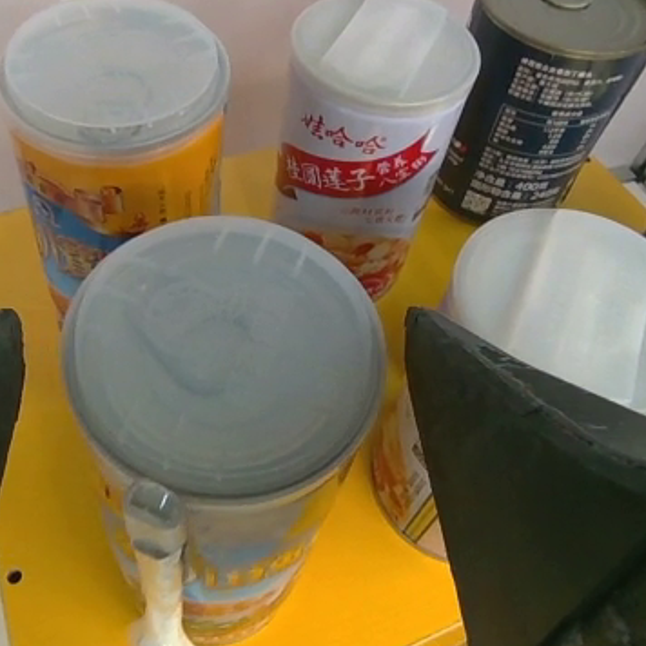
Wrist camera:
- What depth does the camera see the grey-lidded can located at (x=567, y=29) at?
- Maybe 28.5 cm.
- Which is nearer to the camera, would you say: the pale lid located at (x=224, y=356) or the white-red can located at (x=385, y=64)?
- The pale lid, by the look of it.
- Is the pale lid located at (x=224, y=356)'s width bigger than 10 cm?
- No.
